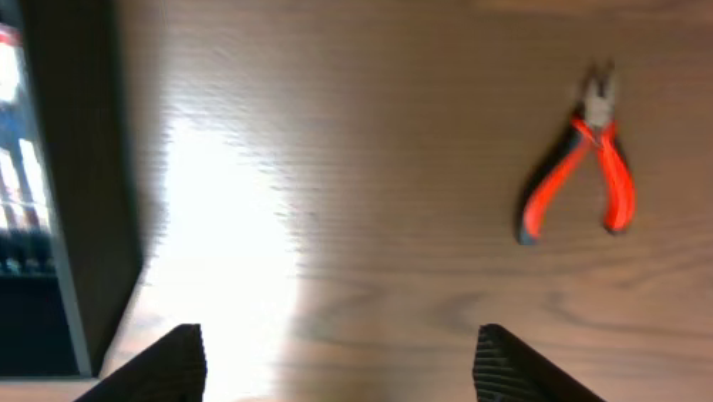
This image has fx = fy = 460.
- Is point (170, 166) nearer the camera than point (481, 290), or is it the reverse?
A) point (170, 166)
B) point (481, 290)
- A
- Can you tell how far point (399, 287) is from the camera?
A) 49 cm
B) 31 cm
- B
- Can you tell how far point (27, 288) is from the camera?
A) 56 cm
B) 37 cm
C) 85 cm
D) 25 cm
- D
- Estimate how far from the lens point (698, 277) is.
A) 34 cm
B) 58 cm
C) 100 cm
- A
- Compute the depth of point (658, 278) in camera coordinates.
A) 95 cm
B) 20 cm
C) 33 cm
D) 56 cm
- C
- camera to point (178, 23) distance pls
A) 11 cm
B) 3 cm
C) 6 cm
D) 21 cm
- D
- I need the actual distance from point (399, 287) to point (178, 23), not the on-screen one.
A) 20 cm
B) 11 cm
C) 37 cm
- A
